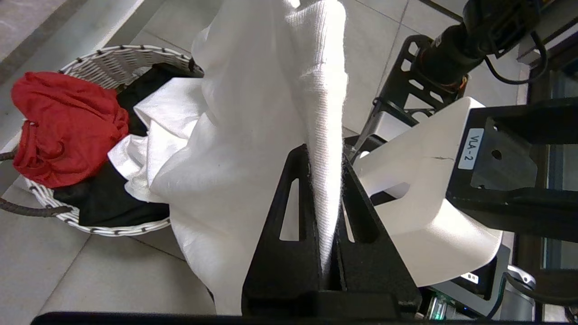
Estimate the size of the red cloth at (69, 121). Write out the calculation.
True size ≈ 18.8 cm
Endpoints: (68, 76), (72, 184)
Apparent size = √((72 − 68)² + (184 − 76)²) = 108 px
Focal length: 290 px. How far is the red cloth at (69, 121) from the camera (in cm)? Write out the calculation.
Depth = focal length × true size / apparent size = 290 × 18.8 / 108 = 50.5 cm
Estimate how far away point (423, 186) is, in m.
0.26
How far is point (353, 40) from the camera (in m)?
1.17
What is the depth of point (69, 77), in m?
0.51
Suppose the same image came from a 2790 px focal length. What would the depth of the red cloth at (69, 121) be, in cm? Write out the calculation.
Depth = focal length × true size / apparent size = 2790 × 18.8 / 108 = 485.7 cm
